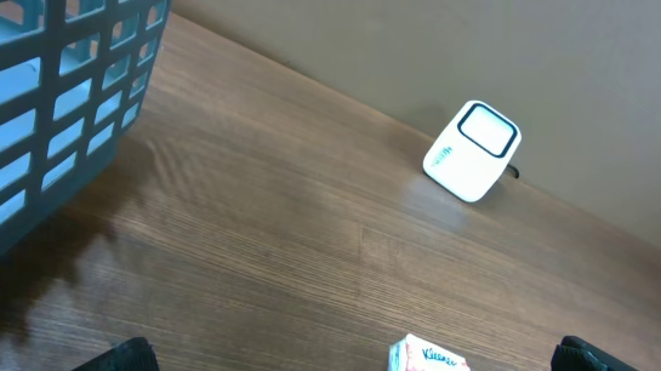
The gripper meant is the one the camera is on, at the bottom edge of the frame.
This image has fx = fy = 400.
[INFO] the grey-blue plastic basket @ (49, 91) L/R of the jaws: Left
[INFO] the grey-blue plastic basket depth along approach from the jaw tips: 8.8 centimetres
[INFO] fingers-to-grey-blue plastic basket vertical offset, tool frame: Up: 5.0 centimetres
